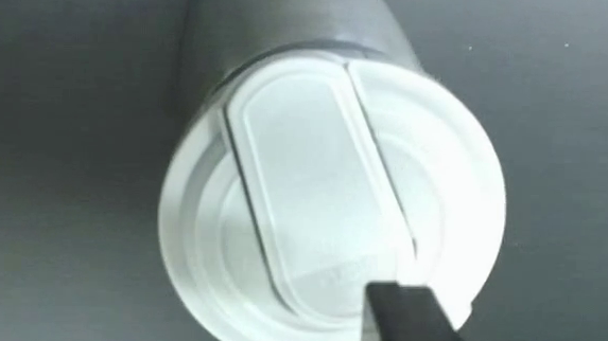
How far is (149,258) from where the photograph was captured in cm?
45.9

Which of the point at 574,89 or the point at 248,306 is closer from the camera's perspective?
the point at 248,306

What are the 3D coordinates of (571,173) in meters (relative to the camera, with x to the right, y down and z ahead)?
(0.154, 0.003, 0.462)

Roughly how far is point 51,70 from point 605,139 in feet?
1.014

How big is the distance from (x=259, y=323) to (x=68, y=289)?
0.978 feet

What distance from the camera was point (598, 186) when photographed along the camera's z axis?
0.467 meters

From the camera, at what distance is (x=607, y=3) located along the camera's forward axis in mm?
426

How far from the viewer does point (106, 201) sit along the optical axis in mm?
443

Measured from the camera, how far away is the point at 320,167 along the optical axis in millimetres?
189

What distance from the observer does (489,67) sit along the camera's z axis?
1.424 ft

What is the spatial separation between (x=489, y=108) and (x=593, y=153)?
0.227 feet

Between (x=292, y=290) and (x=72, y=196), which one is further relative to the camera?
(x=72, y=196)

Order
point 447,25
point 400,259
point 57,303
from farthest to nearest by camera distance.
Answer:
1. point 57,303
2. point 447,25
3. point 400,259

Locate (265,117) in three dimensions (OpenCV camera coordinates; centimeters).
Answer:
(-1.0, -1.3, 19.2)

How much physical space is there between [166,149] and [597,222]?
26.0cm

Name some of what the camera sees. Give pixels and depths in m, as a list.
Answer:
- round lid [317,194]: 0.188 m

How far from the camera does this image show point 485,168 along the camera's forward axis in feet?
0.667

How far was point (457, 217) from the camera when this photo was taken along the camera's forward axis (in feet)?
0.671
